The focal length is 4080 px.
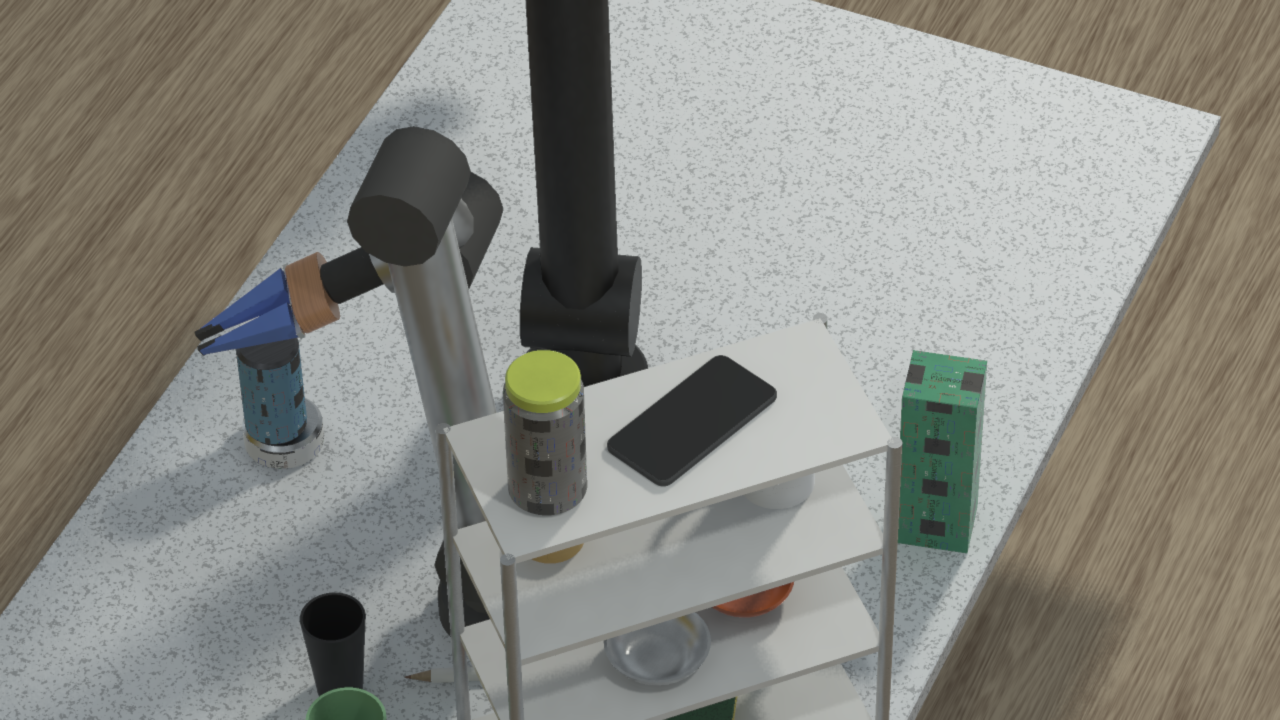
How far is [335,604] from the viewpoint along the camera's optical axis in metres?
4.069

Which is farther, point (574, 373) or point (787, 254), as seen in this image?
point (787, 254)

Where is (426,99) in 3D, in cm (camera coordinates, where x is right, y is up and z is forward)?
(-24.7, 30.2, 473.2)

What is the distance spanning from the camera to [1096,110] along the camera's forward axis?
4.703 metres

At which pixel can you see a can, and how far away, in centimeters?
[272,391], 424.5 centimeters

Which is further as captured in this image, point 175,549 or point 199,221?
point 199,221

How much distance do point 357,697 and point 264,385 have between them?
414mm

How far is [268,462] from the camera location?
14.177 ft

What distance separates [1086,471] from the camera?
5.242 meters

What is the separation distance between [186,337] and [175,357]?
3.9 cm

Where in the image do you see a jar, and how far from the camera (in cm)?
(545, 433), 360.6 cm

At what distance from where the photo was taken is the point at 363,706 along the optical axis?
3987mm

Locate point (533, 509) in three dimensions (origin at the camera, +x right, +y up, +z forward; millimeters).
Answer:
(-96, -135, 3681)

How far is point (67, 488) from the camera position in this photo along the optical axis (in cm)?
524.7

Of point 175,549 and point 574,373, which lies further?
point 175,549

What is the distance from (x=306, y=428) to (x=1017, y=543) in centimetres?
118.8

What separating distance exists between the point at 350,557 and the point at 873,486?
0.555m

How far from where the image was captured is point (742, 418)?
3.761 m

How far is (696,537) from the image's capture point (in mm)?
3862
